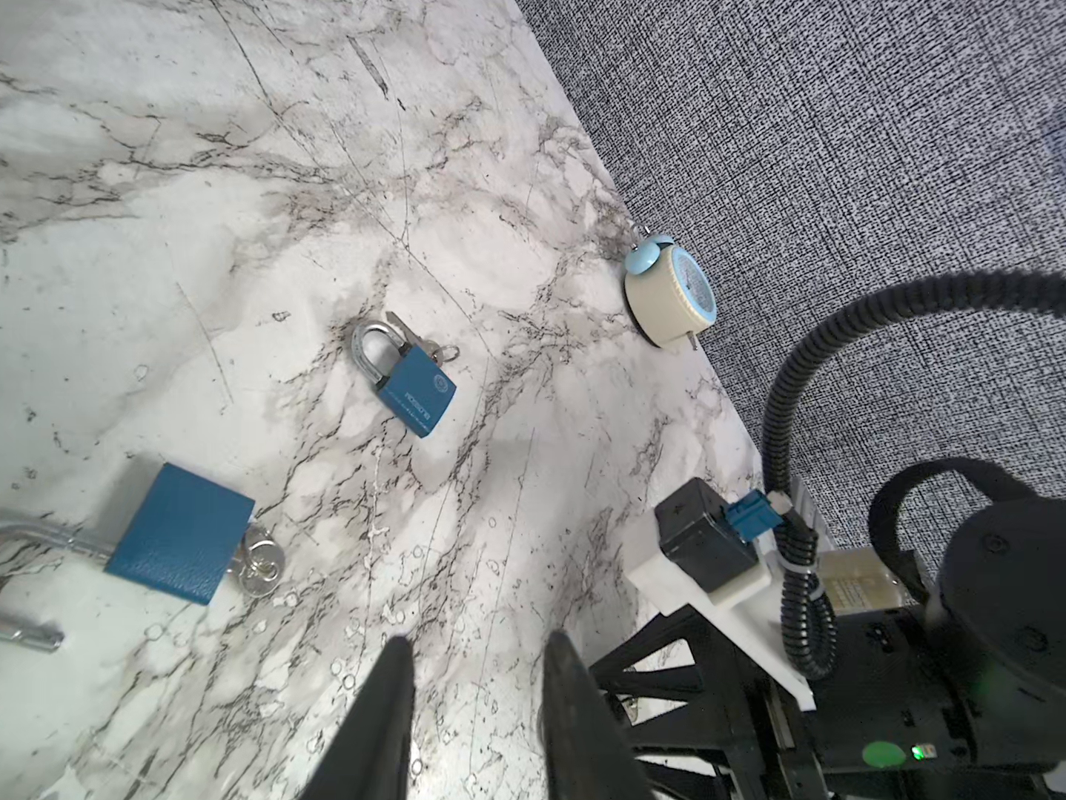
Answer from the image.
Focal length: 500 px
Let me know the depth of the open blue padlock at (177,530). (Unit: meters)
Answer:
0.174 meters.
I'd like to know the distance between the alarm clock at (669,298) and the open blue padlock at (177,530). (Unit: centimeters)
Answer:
41.1 centimeters.
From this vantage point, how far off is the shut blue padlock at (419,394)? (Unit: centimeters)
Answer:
26.3 centimeters.
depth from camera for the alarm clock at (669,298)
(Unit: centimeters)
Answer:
45.1 centimeters.
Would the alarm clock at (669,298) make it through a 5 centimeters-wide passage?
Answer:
No.
